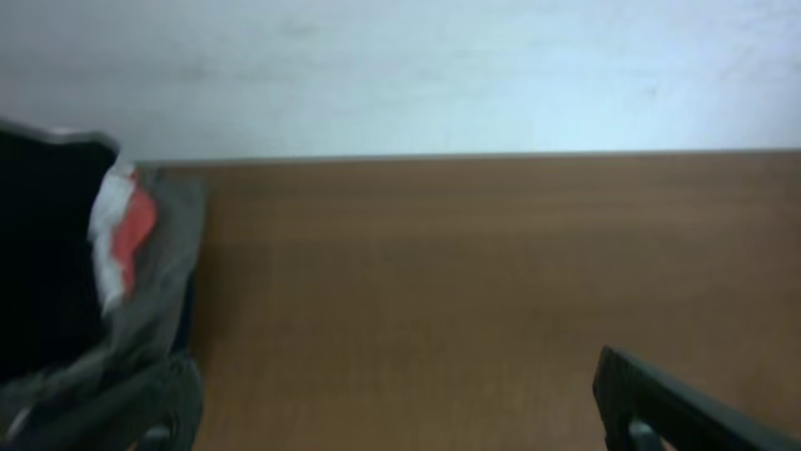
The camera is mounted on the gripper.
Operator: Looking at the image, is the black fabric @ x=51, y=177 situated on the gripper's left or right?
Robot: left
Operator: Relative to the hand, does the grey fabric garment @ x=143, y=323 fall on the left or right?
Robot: left
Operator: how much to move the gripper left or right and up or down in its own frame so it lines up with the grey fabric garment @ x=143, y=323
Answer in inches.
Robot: 7.4 inches to the left; 4.8 inches down
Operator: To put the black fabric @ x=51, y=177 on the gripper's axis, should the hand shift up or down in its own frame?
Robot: down
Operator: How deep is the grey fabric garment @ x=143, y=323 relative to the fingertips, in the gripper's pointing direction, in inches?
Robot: 6.4 inches
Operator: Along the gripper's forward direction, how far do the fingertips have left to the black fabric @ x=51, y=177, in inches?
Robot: 8.0 inches
